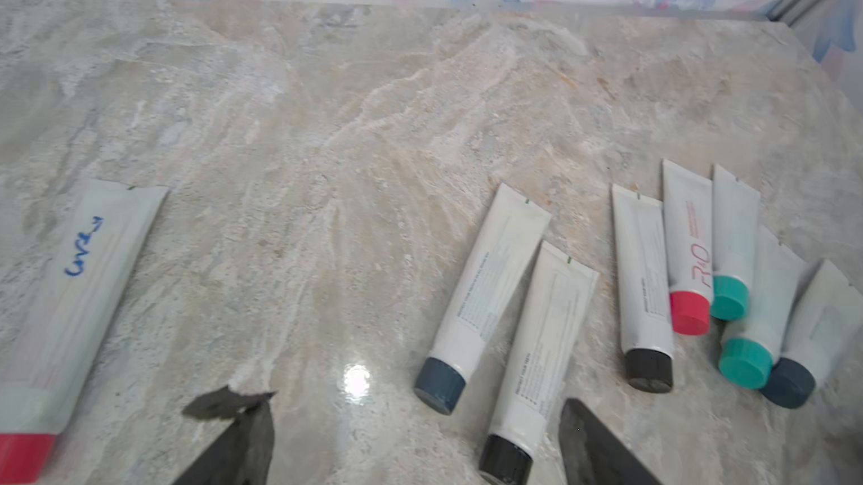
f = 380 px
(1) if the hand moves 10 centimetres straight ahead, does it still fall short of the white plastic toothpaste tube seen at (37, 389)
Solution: no
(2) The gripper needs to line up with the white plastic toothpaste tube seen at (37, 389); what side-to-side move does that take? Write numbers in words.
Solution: nineteen centimetres to the left
